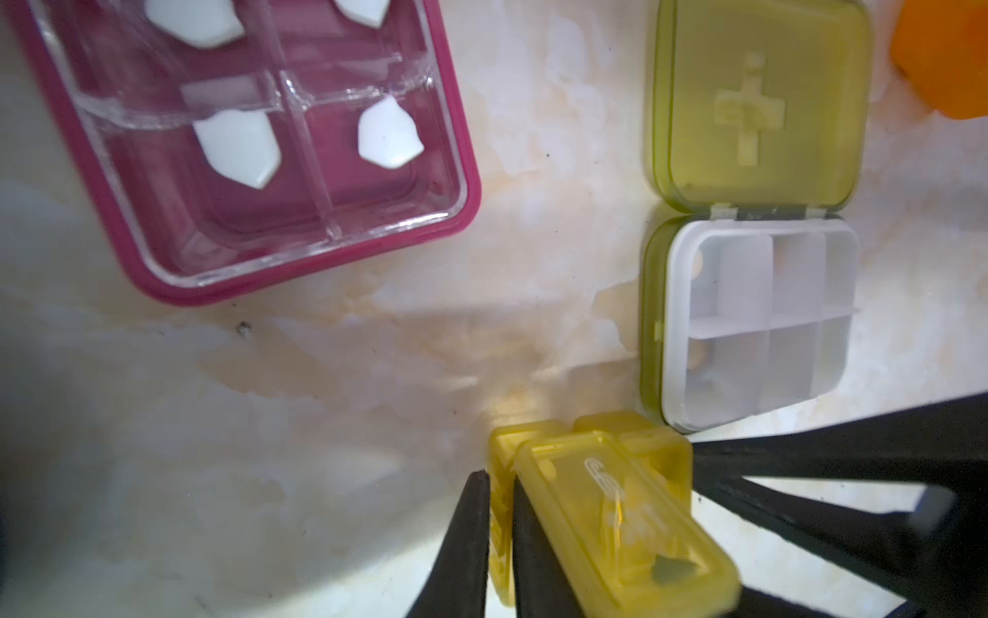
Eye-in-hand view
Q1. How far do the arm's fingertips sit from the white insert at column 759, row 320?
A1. about 10.4 centimeters

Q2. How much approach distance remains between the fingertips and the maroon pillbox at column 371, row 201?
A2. about 1.7 centimeters

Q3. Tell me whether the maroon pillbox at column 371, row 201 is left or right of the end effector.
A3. left

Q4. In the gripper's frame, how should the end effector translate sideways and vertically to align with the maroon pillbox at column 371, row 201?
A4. left by 2.8 centimeters; up by 7.1 centimeters

